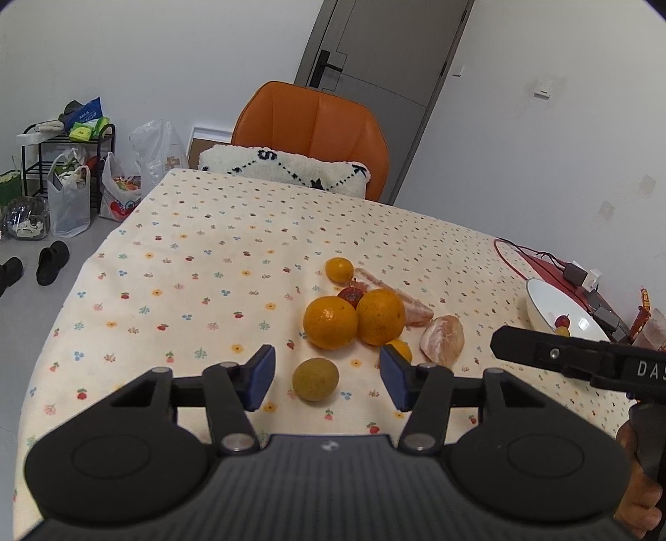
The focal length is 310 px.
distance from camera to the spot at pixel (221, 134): 156.4 cm
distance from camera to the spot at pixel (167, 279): 22.2 cm
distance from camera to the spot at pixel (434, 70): 155.7 cm
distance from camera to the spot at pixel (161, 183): 35.1 cm
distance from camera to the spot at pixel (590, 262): 78.5 cm
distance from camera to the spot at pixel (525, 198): 108.4 cm
